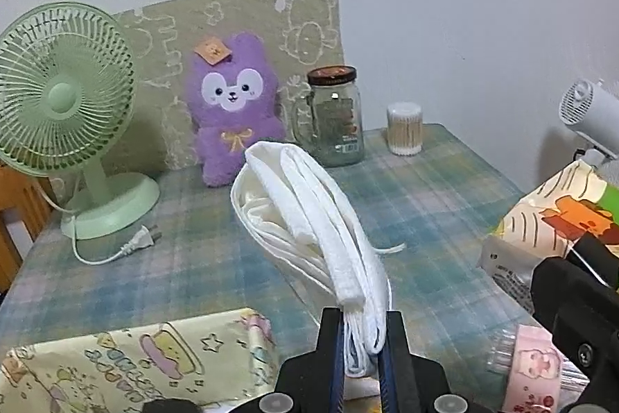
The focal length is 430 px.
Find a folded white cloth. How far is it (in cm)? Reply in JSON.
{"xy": [310, 211], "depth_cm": 11.1}
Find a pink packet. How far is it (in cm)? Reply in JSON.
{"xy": [531, 384], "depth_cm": 27.5}
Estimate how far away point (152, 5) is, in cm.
54.9
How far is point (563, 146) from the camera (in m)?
0.905
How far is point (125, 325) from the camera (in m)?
0.377
